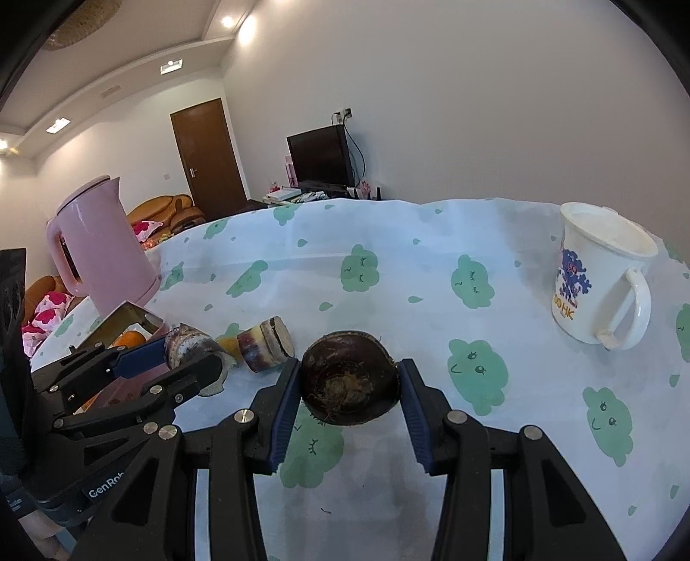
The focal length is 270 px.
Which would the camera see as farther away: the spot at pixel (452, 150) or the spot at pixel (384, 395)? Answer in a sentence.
The spot at pixel (452, 150) is further away.

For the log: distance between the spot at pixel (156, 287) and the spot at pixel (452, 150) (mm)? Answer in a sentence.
I get 1297 mm.

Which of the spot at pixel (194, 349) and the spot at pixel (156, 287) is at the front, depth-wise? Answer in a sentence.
The spot at pixel (194, 349) is the nearer one.

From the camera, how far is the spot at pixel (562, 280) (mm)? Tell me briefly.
Roughly 167 mm from the viewpoint.

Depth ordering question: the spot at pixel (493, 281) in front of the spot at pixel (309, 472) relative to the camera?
No.

